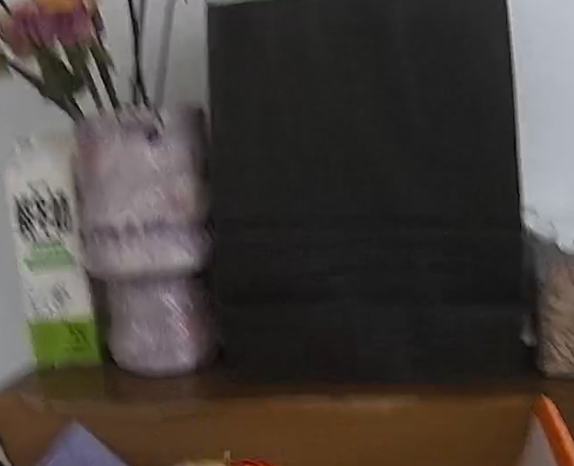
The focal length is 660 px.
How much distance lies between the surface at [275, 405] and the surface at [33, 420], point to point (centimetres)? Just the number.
15.1
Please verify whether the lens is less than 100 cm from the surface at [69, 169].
yes
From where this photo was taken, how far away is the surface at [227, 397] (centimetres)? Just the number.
53.2
